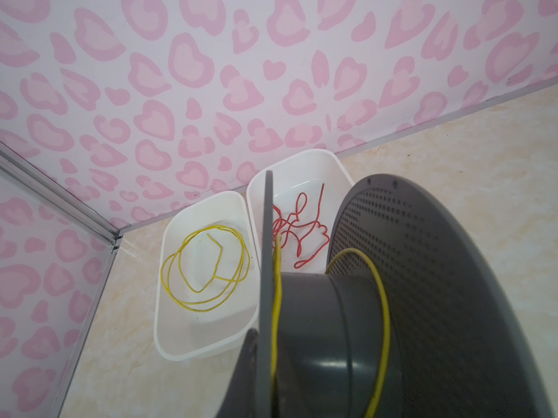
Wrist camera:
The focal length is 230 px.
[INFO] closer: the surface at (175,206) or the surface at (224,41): The surface at (224,41)
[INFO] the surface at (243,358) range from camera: 76mm
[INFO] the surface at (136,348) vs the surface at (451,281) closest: The surface at (451,281)
